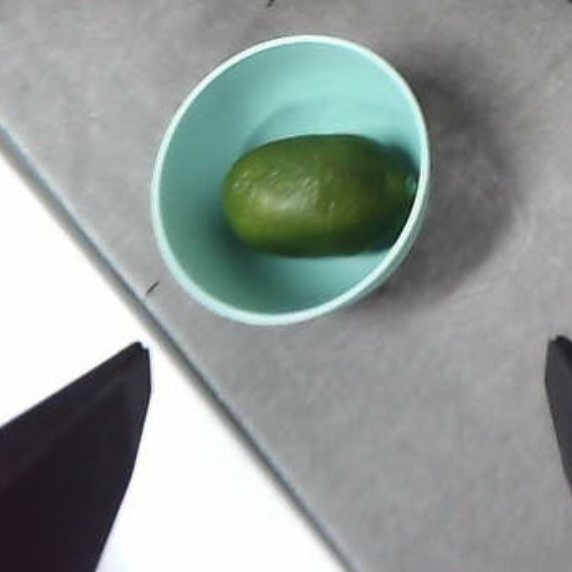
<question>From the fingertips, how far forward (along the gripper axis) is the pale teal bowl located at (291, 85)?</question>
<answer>227 millimeters</answer>
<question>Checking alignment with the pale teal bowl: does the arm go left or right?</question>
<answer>Left</answer>
